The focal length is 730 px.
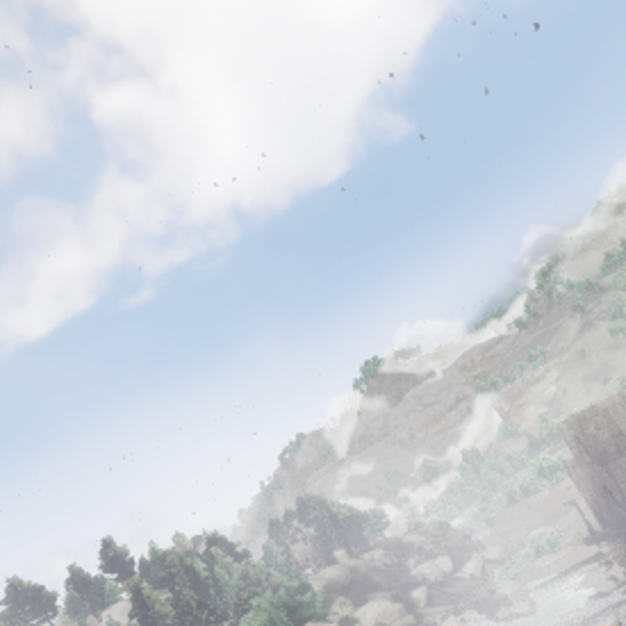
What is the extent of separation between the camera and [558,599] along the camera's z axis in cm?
6459

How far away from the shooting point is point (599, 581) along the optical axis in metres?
64.4

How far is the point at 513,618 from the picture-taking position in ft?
203

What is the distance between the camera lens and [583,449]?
7968cm
